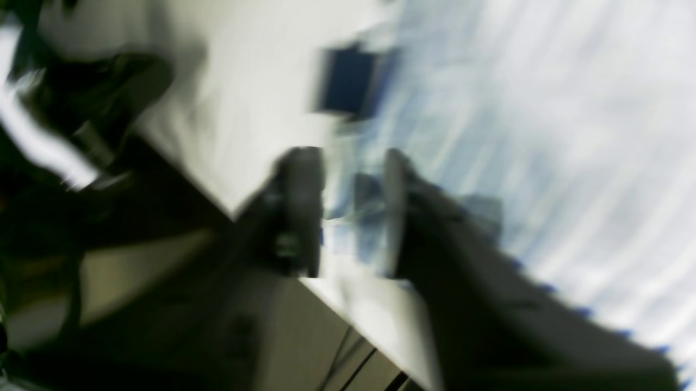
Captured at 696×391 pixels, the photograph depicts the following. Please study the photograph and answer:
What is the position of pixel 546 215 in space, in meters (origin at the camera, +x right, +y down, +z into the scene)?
(0.124, 0.012, 0.186)

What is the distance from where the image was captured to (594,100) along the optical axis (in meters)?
0.167

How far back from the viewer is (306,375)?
306 millimetres

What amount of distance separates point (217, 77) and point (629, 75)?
35.5 centimetres

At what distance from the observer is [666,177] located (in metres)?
0.155

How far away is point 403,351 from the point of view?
0.247 meters

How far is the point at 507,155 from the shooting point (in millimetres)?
193

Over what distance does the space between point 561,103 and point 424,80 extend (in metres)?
0.086

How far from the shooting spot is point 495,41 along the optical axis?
19.0cm

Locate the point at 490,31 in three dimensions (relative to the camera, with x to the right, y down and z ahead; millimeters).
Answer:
(91, -106, 191)

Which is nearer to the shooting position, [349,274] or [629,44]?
[629,44]

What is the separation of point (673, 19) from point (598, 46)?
0.103 ft

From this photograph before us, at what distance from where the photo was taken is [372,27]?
233 mm

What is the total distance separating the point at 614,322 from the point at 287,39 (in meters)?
0.325

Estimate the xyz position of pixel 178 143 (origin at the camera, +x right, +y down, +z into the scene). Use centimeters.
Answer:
(-22.2, -6.8, 38.9)

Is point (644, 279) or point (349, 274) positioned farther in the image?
point (349, 274)

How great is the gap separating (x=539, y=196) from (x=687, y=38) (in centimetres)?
10.3

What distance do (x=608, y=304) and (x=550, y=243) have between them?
46 millimetres

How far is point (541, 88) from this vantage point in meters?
0.180

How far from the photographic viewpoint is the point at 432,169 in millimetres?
219

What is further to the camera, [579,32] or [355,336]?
[355,336]
